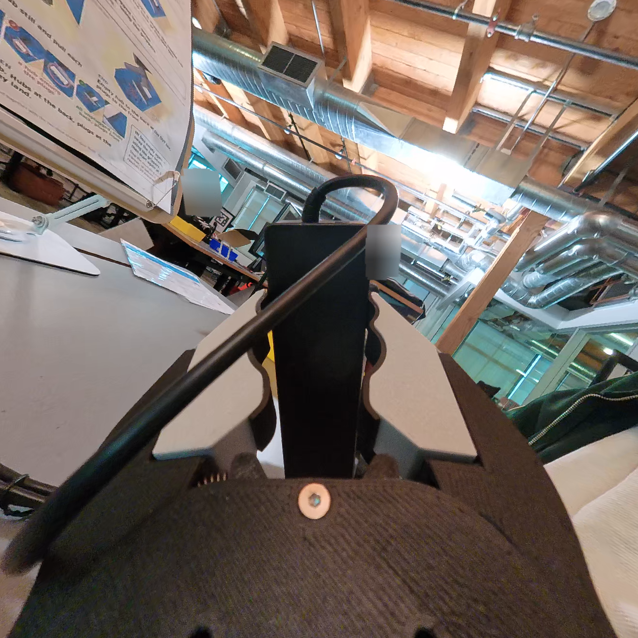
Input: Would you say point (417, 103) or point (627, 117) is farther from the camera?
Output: Point (417, 103)
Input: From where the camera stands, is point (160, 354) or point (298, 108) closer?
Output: Point (160, 354)
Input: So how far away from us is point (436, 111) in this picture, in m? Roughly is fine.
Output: 3.0 metres
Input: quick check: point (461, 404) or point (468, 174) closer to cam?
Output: Point (461, 404)
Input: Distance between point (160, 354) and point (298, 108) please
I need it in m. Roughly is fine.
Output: 3.7 metres
